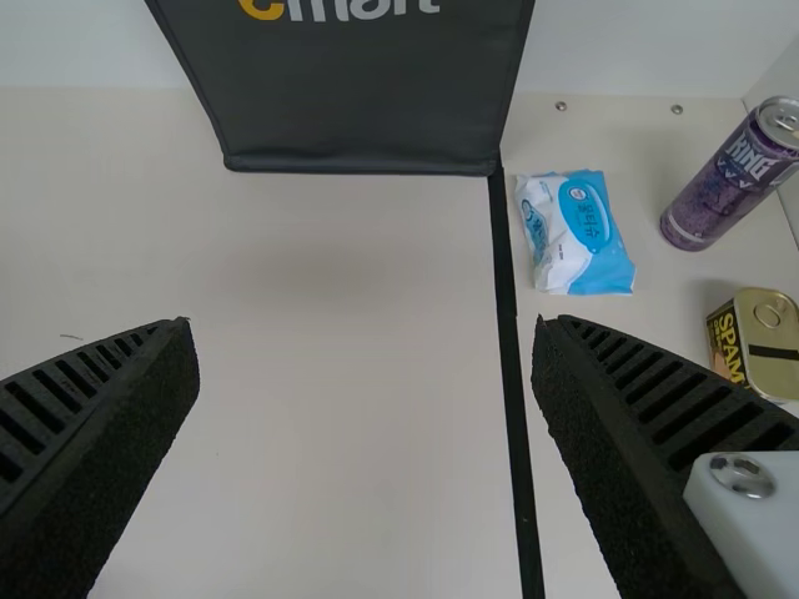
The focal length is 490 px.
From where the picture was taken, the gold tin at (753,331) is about 418 mm away.
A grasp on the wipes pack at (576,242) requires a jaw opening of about 78 mm.
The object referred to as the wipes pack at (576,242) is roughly 117 mm long.
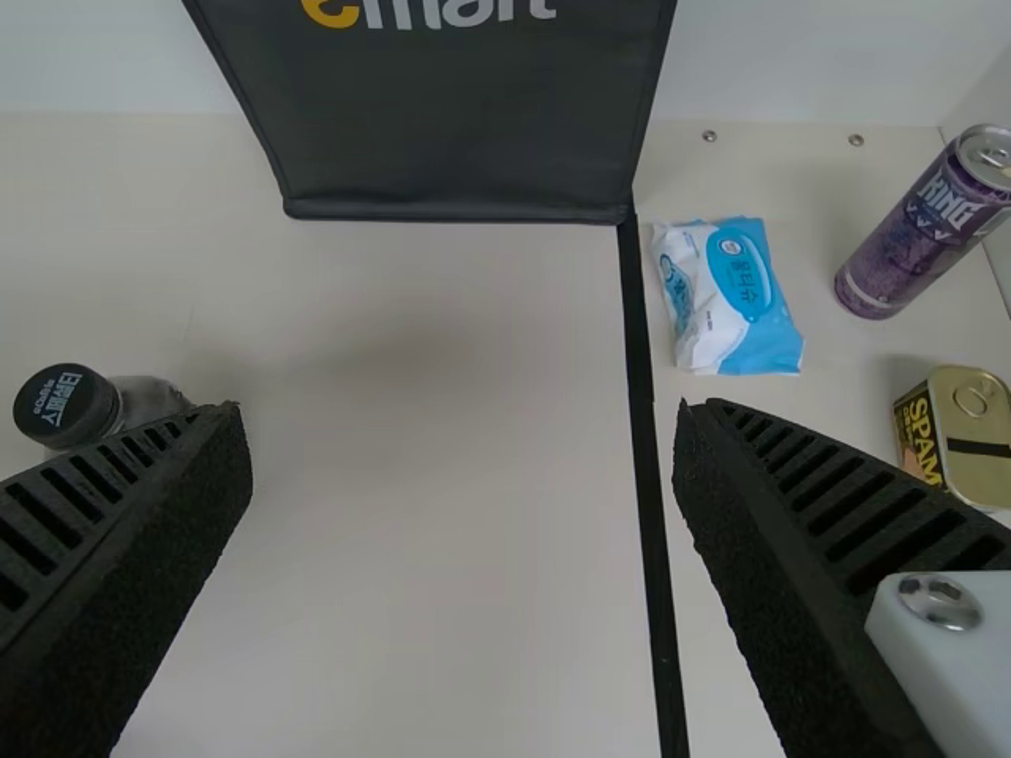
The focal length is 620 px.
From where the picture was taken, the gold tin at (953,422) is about 418 mm away.
